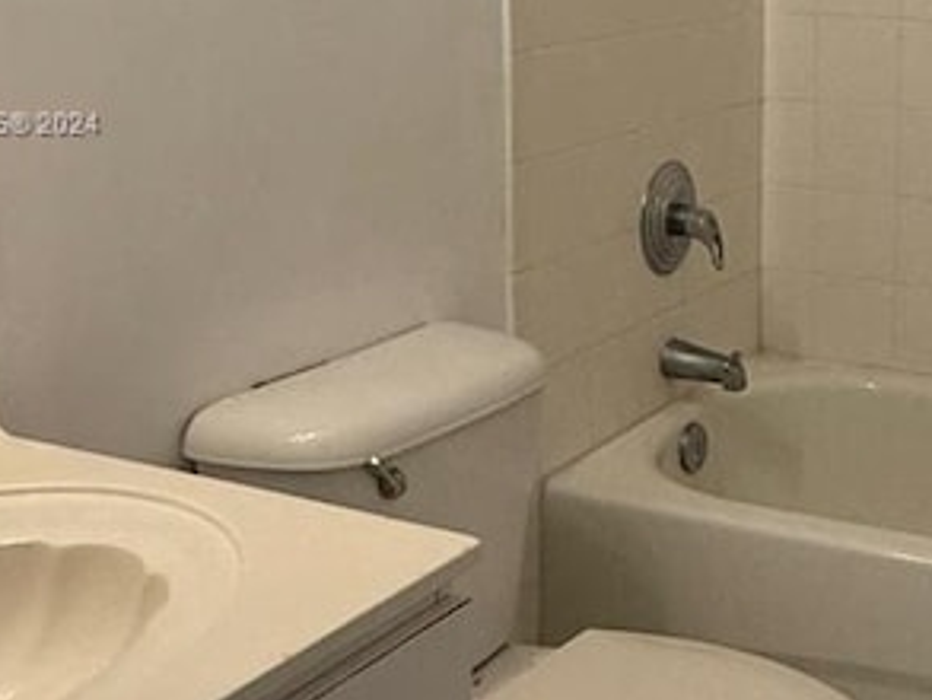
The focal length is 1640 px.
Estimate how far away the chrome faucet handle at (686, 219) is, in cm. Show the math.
Edges: (668, 161), (668, 279)
Actual size: about 18.0 cm
Size in the image = 279 - 161 = 118 px
Depth = focal length * actual size / size in the image = 1640 * 18.0 / 118 = 250.2 cm
